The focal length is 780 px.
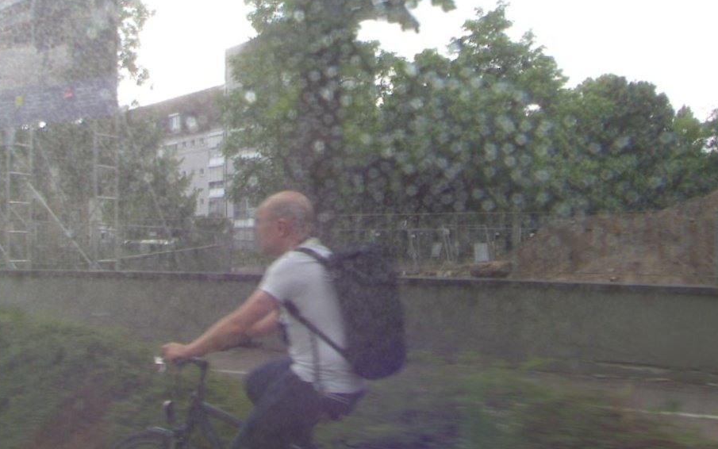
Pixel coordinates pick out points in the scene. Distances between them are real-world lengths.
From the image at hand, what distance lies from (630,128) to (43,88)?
7473 cm

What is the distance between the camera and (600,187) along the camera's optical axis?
65365mm

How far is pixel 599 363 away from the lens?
8.73 metres

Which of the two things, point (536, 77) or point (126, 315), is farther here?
point (536, 77)

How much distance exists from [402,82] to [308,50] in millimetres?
31805

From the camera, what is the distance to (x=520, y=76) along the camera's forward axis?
35650 millimetres

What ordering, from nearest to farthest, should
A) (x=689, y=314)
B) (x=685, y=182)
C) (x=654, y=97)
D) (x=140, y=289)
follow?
(x=689, y=314) → (x=140, y=289) → (x=654, y=97) → (x=685, y=182)

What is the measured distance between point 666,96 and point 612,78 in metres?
4.42

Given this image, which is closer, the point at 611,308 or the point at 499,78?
the point at 611,308

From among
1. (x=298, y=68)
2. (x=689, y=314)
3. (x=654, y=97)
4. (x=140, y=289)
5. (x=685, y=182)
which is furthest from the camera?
(x=685, y=182)

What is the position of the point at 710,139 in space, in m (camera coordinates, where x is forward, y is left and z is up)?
(78.75, -32.69, 7.72)

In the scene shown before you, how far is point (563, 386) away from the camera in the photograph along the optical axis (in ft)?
27.1

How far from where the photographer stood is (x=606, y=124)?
220 ft

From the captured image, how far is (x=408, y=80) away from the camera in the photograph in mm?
38010

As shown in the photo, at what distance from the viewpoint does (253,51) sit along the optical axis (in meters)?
5.60

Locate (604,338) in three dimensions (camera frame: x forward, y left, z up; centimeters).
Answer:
(866, -257, -117)

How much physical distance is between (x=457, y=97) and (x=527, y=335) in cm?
2625

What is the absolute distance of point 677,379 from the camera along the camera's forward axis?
8427 mm

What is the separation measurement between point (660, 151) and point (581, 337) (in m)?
64.6

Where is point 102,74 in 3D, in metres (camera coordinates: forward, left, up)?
(12.19, 4.13, 2.34)

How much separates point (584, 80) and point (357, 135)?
63.3 m

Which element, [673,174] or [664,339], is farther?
[673,174]

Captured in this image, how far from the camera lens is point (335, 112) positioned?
5618 millimetres
